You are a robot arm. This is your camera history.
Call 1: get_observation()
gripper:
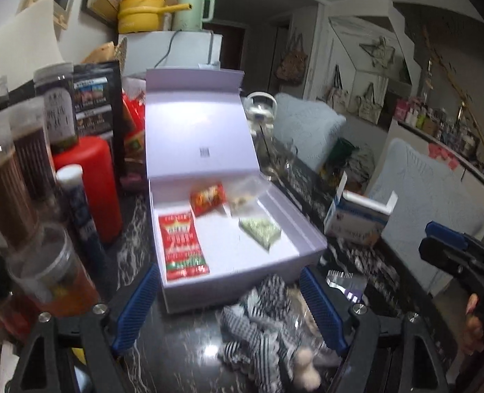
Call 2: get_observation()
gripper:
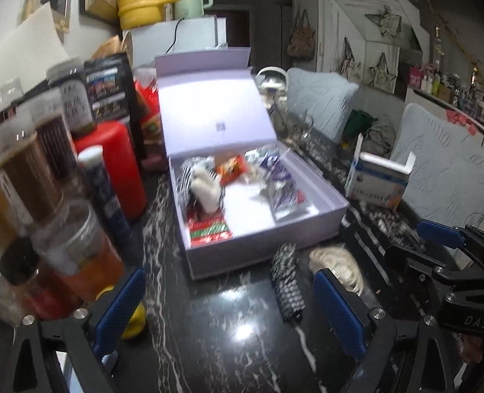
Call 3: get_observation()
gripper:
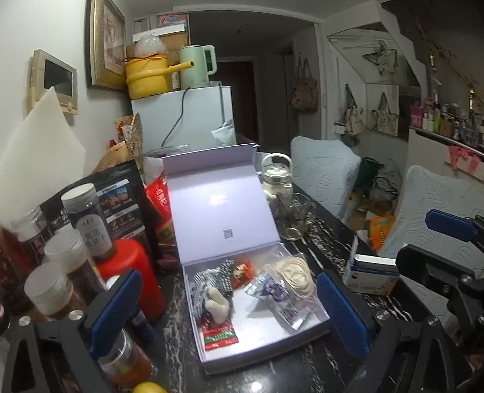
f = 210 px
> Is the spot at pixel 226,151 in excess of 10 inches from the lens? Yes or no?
Yes
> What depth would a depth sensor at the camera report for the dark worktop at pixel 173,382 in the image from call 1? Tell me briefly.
Estimated at 5.6 inches.
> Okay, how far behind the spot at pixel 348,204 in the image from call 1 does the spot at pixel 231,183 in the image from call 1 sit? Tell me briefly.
I'd say 2.8 inches.
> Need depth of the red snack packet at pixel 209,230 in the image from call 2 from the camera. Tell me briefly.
It's roughly 11.4 inches from the lens.
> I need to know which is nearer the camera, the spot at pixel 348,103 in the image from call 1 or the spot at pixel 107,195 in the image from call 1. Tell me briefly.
That's the spot at pixel 107,195 in the image from call 1.
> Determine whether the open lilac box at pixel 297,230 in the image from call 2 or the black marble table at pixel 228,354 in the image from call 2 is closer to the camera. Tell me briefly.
Closer: the black marble table
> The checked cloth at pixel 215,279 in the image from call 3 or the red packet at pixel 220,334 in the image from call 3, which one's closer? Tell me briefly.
The nearer one is the red packet.
